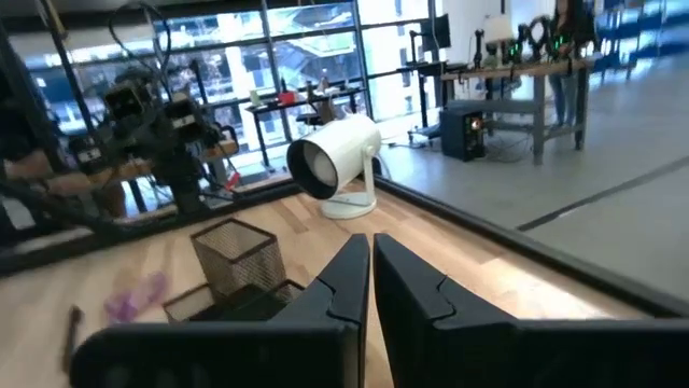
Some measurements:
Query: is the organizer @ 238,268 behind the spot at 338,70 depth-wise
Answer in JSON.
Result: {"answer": false}
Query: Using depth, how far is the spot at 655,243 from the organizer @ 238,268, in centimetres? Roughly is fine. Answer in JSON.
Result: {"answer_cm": 228}
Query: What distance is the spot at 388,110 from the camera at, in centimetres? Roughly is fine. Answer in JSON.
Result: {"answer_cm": 475}
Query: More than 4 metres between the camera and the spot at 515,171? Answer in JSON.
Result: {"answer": false}
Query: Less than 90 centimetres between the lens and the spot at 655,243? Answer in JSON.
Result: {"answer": false}
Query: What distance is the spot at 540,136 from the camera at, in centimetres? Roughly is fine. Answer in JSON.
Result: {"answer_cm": 311}
